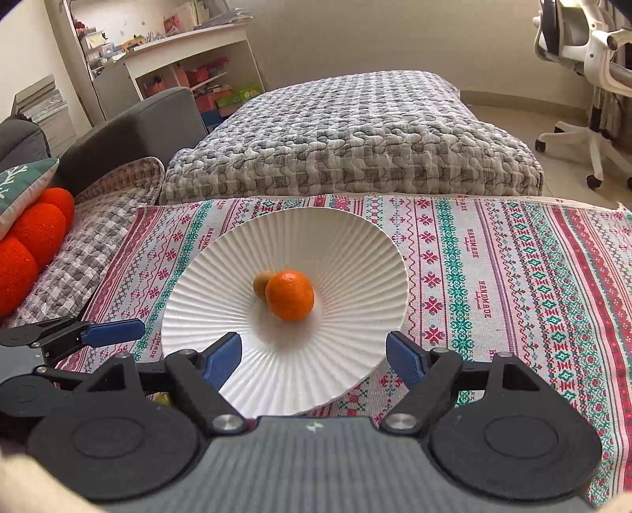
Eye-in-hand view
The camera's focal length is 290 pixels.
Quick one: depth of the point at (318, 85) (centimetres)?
Depth: 64 cm.

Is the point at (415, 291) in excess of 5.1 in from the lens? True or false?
true

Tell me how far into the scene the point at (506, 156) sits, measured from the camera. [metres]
I'd estimate 0.31 m.

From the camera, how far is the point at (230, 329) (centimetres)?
About 25 cm.

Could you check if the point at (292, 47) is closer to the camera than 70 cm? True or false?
false

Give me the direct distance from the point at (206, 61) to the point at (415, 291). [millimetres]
1971 mm or so.

